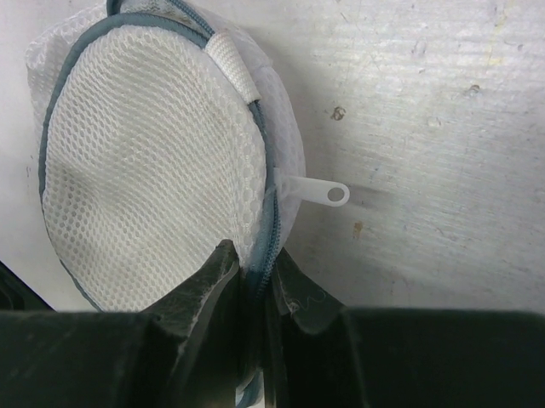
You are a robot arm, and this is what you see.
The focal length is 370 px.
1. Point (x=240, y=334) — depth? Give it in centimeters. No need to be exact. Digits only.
11
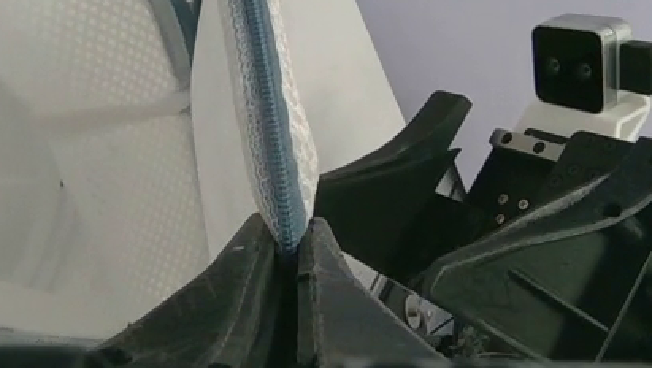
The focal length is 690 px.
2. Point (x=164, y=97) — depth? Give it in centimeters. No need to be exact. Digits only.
25
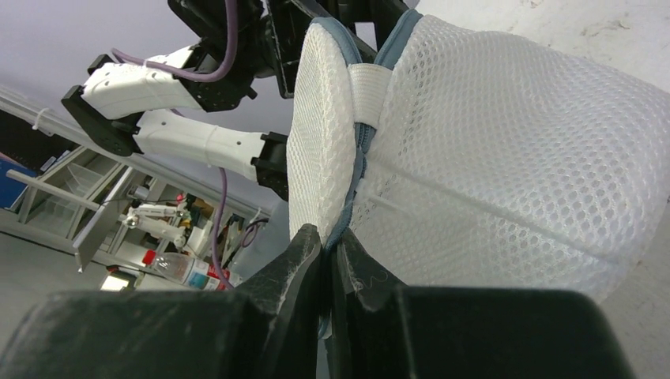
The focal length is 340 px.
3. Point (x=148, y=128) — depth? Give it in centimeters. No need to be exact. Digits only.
51
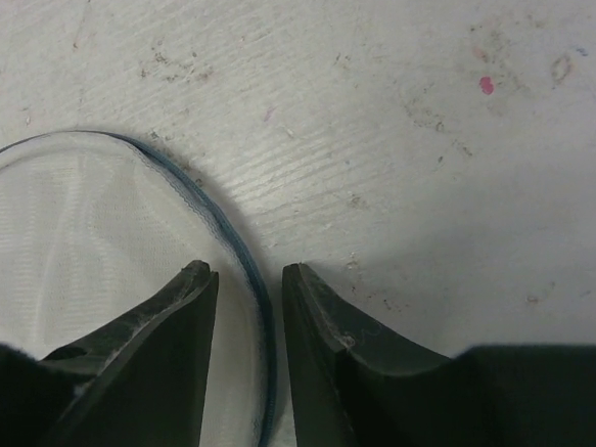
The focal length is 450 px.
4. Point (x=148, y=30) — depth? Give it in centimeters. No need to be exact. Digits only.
16
